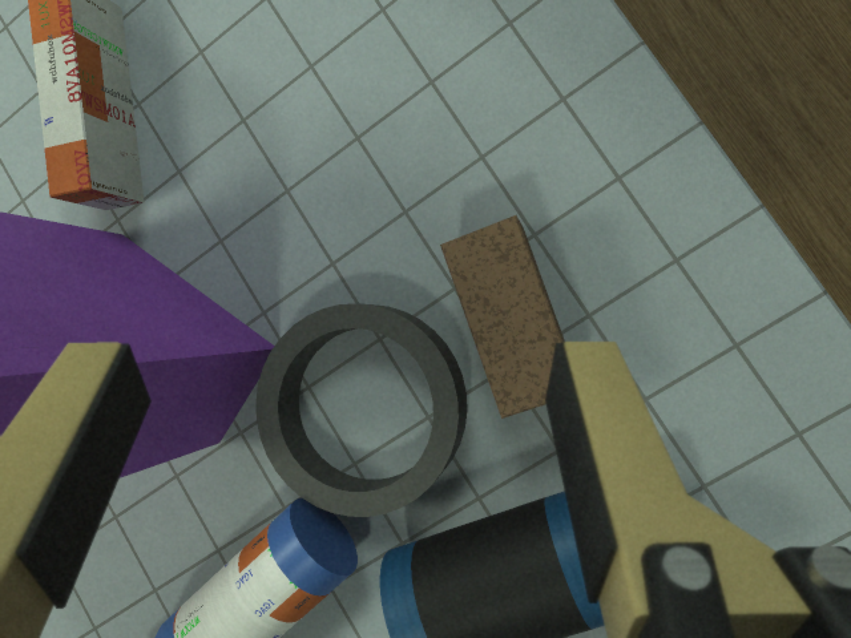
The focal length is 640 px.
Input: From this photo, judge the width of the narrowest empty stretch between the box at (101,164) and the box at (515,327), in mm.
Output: 175 millimetres.
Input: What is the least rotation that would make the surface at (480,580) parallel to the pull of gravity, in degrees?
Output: 65°.
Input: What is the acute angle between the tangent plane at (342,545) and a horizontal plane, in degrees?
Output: 90°.
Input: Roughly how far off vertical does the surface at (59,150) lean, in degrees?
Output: 90°.
